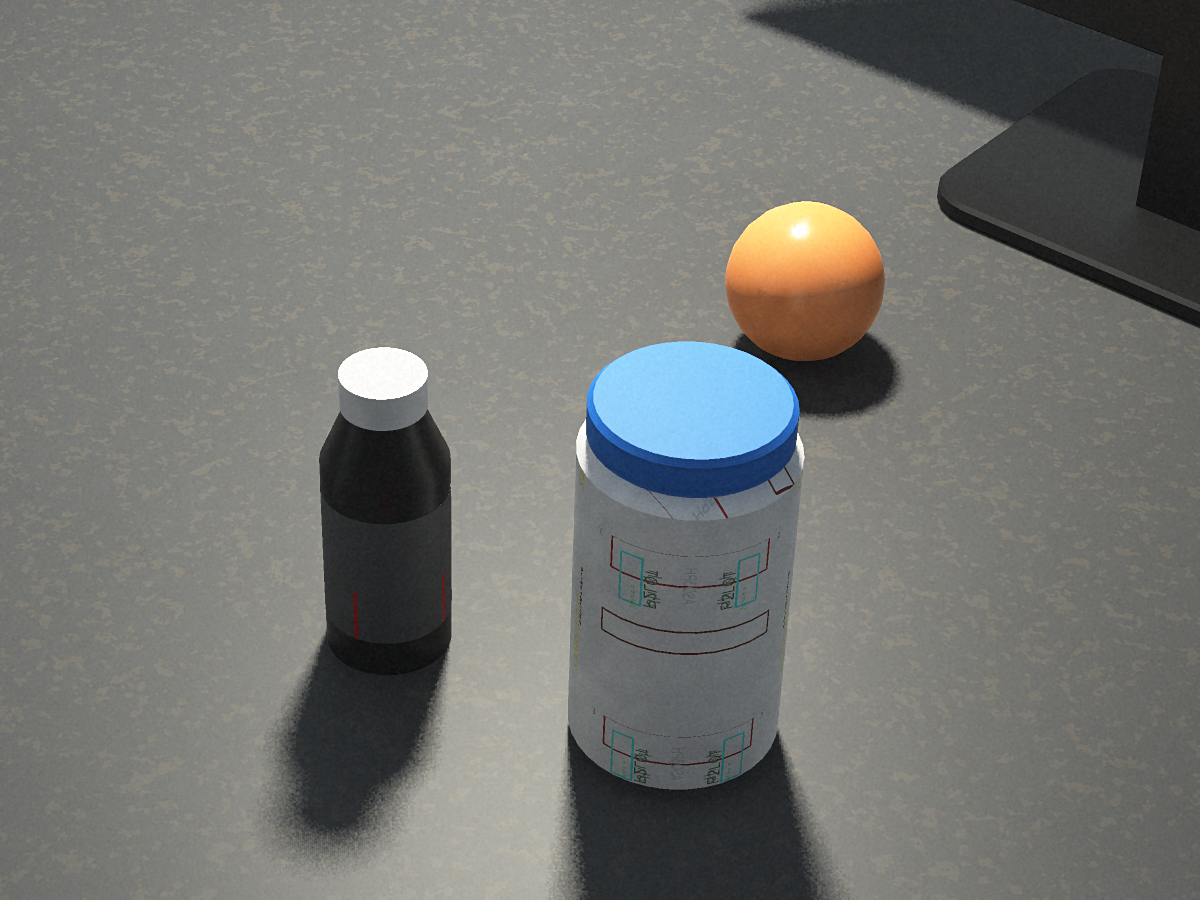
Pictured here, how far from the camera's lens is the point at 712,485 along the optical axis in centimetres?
78.6

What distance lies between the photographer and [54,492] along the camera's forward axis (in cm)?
98.7

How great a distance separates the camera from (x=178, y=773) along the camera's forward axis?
2.845ft

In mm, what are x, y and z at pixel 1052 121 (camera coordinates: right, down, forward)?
(216, -156, 1220)

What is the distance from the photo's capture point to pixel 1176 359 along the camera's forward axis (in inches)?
42.60

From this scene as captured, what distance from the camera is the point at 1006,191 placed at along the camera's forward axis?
1168 millimetres

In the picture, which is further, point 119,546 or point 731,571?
point 119,546

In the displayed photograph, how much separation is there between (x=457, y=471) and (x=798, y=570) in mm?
142

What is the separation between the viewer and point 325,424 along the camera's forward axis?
1.027 m

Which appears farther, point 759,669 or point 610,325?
point 610,325

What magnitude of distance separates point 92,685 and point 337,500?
0.378ft

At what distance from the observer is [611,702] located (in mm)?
847

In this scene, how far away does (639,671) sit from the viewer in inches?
32.74

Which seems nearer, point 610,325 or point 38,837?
point 38,837

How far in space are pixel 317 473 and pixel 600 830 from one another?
0.721 ft

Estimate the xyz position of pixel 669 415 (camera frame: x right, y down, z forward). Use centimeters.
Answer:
(2.2, -1.1, 80.0)

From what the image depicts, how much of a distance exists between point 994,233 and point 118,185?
39.8cm
